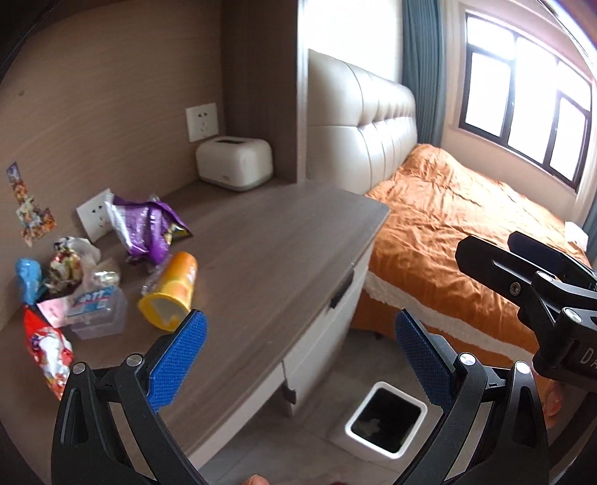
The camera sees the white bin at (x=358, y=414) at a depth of 52.9 cm.
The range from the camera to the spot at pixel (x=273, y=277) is 28.1 cm.
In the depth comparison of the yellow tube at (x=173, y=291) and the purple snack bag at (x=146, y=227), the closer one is the yellow tube.
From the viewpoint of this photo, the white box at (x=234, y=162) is 41.3 cm away.
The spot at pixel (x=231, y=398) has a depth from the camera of 16.6 cm.
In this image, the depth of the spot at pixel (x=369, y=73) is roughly 78.6 cm.
